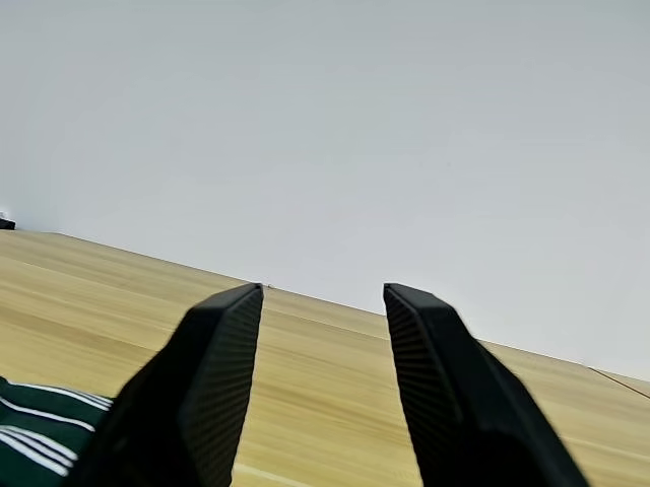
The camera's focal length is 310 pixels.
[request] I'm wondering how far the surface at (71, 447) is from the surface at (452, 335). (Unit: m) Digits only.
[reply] 0.232
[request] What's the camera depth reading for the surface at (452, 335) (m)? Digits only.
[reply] 0.065
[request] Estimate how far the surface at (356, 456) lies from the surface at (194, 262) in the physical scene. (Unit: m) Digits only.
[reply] 0.674
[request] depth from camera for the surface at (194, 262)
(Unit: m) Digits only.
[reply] 0.800
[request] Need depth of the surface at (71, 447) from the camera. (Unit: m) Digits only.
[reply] 0.181
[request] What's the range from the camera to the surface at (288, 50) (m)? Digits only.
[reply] 0.690
